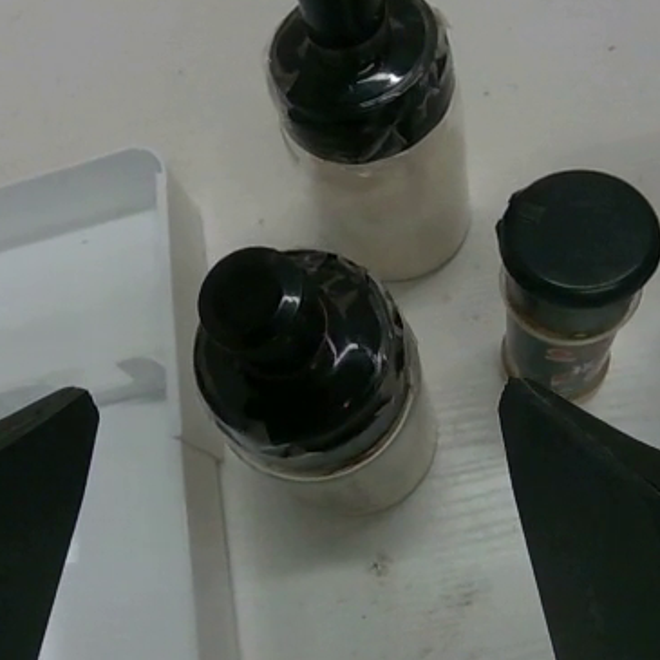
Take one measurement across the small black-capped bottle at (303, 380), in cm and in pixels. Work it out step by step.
Physical span ≈ 5.7 cm
Opposite edges: (207, 403), (417, 354)
Apparent span = √((417 − 207)² + (403 − 354)²) = 216 px
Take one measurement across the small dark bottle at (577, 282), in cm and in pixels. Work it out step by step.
Physical span ≈ 4.0 cm
Opposite edges: (499, 245), (634, 310)
Apparent span = √((634 − 499)² + (310 − 245)²) = 150 px
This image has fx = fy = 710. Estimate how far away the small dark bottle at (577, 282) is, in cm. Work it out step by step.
Distance from the camera = focal length × physical span / apparent span = 710 × 4.0 / 150 = 18.9 cm
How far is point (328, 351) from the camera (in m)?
0.174
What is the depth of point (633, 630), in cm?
8.6
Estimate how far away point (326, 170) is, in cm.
23.7
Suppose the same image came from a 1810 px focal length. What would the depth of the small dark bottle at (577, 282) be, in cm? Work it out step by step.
Distance from the camera = focal length × physical span / apparent span = 1810 × 4.0 / 150 = 48.3 cm
